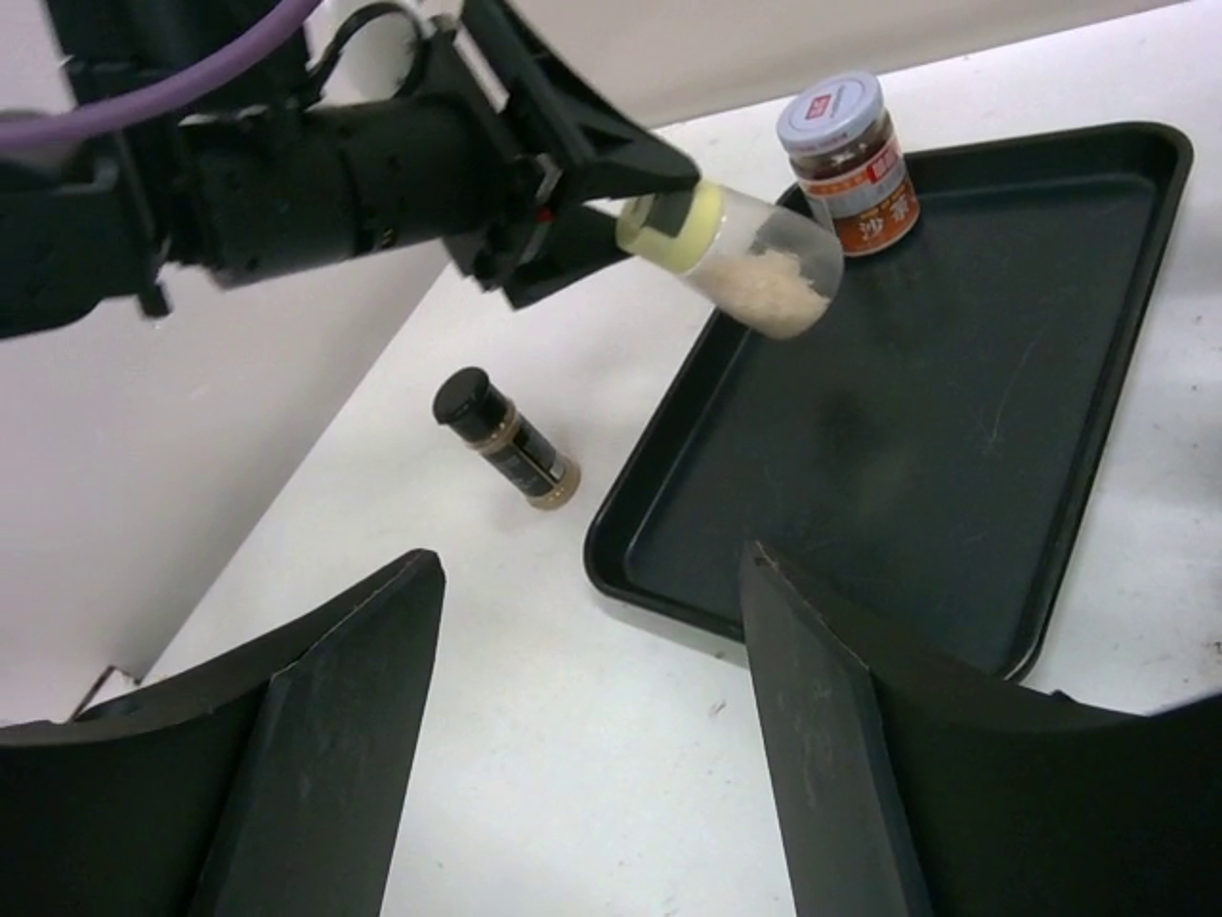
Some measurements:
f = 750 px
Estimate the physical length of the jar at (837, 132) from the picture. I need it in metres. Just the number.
0.104
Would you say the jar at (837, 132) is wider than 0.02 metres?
yep
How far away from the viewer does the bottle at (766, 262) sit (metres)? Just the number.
0.361
